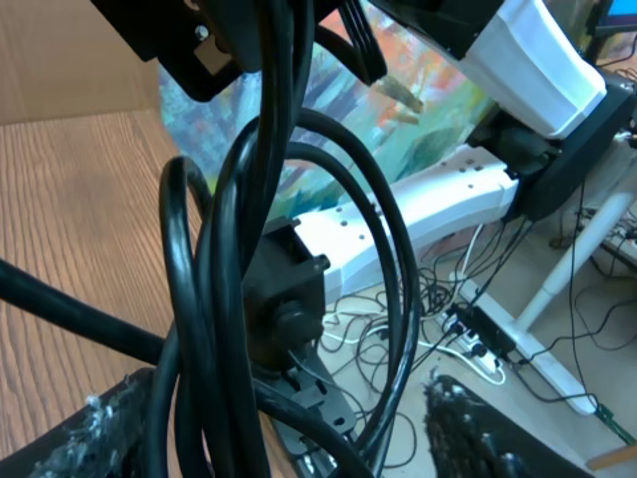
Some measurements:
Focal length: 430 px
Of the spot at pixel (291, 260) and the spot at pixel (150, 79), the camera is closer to the spot at pixel (291, 260).
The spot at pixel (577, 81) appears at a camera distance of 325 mm.
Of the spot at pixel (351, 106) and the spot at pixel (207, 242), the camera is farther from the spot at pixel (351, 106).
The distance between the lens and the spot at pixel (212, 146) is 916 mm.
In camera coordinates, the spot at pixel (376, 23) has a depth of 941 mm.
